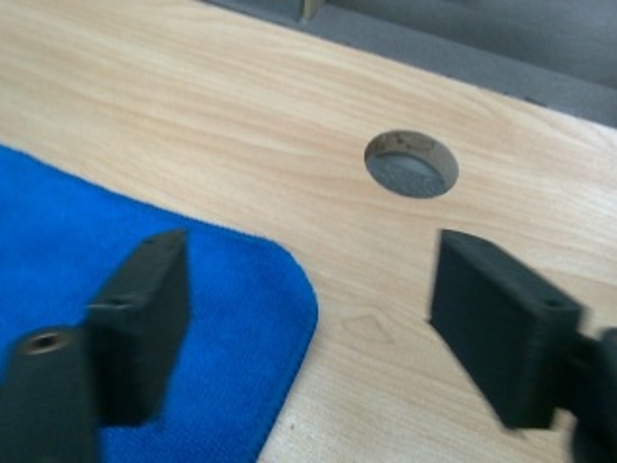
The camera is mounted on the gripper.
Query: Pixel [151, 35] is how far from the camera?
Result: That's 10.9 inches.
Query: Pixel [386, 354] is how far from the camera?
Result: That's 6.6 inches.
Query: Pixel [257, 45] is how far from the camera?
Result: That's 11.0 inches.
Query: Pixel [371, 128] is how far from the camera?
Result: That's 9.5 inches.
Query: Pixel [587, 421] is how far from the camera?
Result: That's 2.6 inches.
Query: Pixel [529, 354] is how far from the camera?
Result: That's 2.8 inches.
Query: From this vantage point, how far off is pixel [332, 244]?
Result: Its depth is about 7.6 inches.
